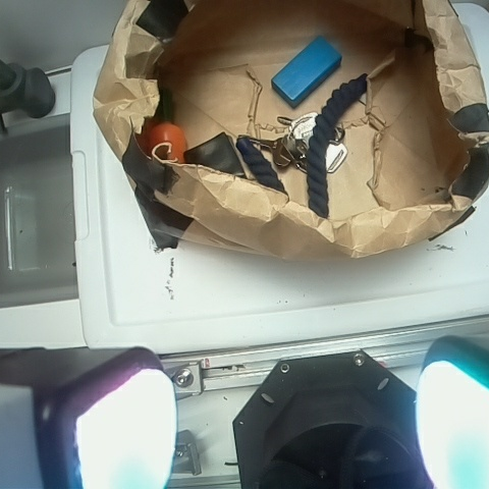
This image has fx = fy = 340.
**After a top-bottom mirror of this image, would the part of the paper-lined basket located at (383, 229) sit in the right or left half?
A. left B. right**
B

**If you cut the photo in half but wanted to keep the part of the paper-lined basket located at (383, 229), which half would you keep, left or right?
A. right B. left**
A

